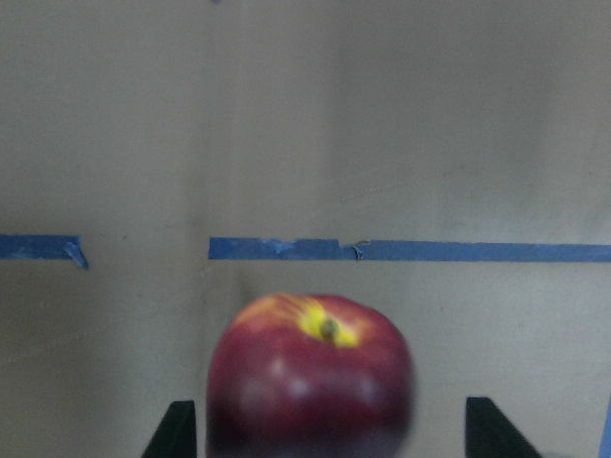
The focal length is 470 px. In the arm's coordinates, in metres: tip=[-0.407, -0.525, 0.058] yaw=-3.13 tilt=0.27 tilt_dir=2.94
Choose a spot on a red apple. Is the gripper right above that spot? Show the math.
Red apple: pixel (312, 380)
Spot straight below the gripper: (302, 373)
Gap right in the image ≈ 0.004 m
Gap up in the image ≈ -0.004 m
Image right, in the arm's axes = (cos(yaw), sin(yaw)) = (cos(-3.13), sin(-3.13)) = (-1.000, -0.012)
Image up, in the arm's axes = (-sin(yaw), cos(yaw)) = (0.012, -1.000)
Move = gap right × image right + gap up × image up = 0.004 × (-1.000, -0.012) + (-0.004) × (0.012, -1.000) = (-0.004, 0.004) m
Goal = tip + move = (-0.407, -0.525) + (-0.004, 0.004) = (-0.411, -0.521) m
Length of the move = √((-0.004)² + 0.004²) = 0.006 m
Lined up (within 0.02 m)? 0.006 < 0.02, so yes
